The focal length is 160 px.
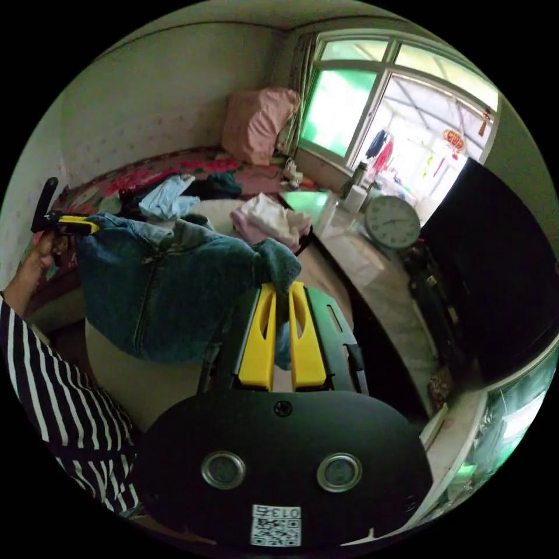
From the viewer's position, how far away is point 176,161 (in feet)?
4.45

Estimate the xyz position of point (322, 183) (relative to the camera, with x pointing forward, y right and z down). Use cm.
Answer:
(132.6, 39.4, -92.7)

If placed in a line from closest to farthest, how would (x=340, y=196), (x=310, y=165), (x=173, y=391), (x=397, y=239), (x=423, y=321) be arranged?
1. (x=173, y=391)
2. (x=423, y=321)
3. (x=397, y=239)
4. (x=340, y=196)
5. (x=310, y=165)

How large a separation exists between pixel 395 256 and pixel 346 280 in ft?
1.50

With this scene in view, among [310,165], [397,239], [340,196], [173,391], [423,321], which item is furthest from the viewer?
[310,165]

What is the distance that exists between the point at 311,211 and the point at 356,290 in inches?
19.66

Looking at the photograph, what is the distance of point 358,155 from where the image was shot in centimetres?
112.4

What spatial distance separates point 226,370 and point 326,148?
1.94 m

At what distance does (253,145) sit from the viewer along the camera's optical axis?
1.31 meters

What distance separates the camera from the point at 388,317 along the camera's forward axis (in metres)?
0.54

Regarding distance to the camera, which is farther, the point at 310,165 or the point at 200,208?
the point at 310,165

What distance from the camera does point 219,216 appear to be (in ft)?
2.43

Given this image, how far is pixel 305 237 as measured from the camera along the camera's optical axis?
70.5 centimetres

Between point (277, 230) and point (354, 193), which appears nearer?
point (277, 230)

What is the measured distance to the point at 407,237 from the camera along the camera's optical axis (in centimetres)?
71.5

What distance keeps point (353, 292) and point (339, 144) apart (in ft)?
4.95

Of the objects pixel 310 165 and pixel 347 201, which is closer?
pixel 347 201

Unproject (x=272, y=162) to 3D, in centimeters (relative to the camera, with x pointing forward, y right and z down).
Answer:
(151.6, -8.7, -133.2)

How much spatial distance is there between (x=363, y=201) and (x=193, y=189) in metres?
1.08

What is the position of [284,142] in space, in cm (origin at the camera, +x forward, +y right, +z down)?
(138.4, 4.8, -151.3)

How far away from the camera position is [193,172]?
3.857 feet

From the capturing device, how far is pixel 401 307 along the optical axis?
58.8 cm

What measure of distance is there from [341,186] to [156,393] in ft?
5.42
